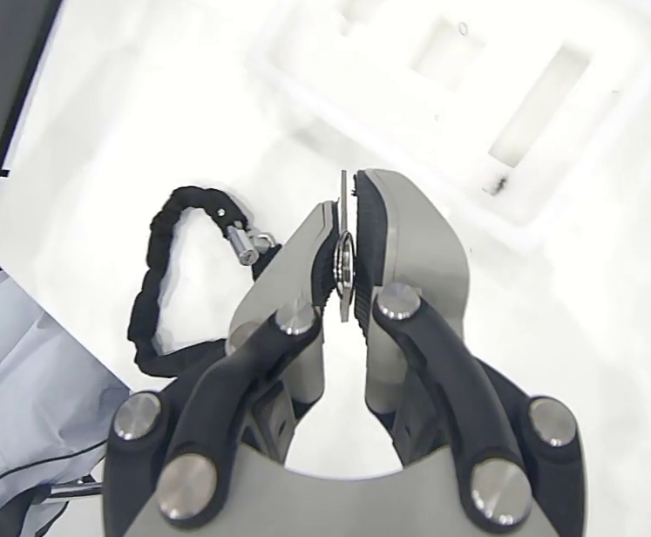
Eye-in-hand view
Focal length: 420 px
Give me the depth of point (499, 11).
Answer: 0.285 m.
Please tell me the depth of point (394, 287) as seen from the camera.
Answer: Roughly 0.090 m.
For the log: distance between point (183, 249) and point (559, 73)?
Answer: I'd say 0.409 m.
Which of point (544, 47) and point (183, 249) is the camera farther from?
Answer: My answer is point (183, 249).
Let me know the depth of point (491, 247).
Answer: Depth: 0.344 m.
